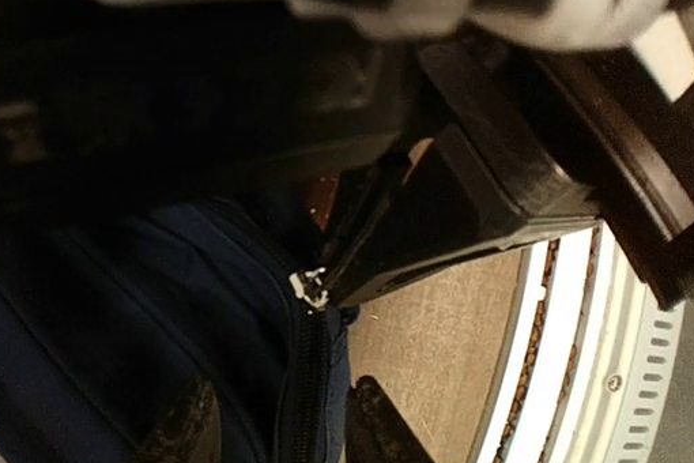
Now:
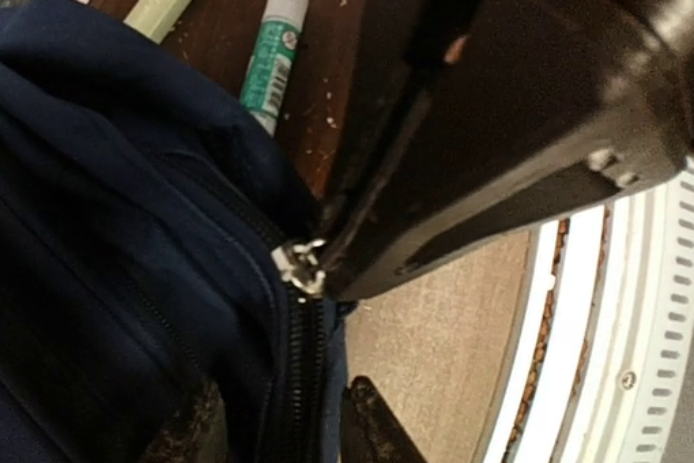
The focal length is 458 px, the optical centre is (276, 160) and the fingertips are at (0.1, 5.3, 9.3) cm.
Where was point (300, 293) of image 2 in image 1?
[309, 307]
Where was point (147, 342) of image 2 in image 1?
[185, 343]
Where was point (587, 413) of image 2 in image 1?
[576, 412]
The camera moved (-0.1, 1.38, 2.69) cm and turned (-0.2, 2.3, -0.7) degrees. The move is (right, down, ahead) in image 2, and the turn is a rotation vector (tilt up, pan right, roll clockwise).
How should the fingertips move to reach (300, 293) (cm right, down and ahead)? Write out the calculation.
In image 1: (309, 307)
Lens distortion: too large to triangulate
Estimated depth ~ 9.6 cm
Right of the camera = (x - centre x) * depth / focal length = (300 - 276) * 9.6 / 458 = 0.5 cm
Down from the camera = (y - centre y) * depth / focal length = (293 - 160) * 9.6 / 458 = 2.8 cm
Offset = (right, down, depth) - fingertips = (0.5, 2.8, 9.6) - (0.1, 5.3, 9.3) = (0.4, -2.5, 0.3) cm
Between the fingers? no
